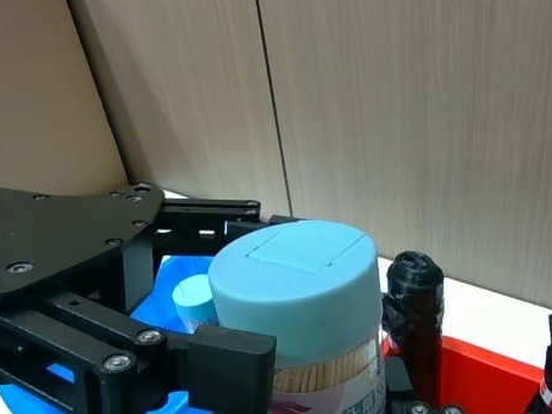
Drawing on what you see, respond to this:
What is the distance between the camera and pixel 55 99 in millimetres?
824

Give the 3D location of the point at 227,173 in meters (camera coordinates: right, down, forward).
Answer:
(-0.075, -0.051, 0.757)

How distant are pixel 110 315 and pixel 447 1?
425 mm

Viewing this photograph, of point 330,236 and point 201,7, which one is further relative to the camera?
point 201,7

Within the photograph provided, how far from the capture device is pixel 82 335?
0.346ft

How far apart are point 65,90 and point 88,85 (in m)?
0.042

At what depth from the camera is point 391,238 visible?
1.942ft

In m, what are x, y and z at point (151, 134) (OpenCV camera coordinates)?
(-0.213, -0.124, 0.846)

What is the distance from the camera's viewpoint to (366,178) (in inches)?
22.68

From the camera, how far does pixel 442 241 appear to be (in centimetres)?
54.3

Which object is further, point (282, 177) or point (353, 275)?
point (282, 177)

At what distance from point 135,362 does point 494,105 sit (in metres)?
0.430

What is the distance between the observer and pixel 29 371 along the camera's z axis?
110 mm

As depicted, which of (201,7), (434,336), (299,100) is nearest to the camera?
(434,336)

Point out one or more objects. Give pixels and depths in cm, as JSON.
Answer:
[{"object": "cotton swab jar", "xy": [307, 345], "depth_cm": 10.9}]

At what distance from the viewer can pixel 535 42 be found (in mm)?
393

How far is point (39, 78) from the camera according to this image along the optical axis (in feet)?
2.618

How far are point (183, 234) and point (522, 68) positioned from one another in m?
0.359
